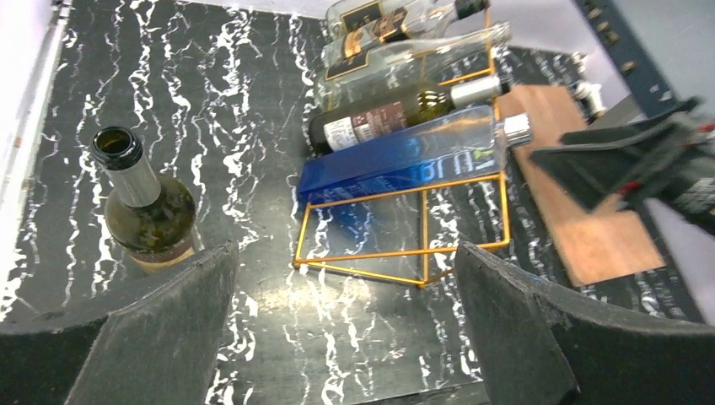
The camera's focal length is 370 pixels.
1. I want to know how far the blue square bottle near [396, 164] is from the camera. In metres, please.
0.44
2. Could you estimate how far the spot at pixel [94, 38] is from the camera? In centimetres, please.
59
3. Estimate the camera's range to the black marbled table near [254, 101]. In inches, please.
24
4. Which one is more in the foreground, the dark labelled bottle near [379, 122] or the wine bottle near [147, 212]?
wine bottle
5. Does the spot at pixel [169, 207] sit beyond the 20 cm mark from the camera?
yes
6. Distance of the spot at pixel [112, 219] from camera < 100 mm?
no
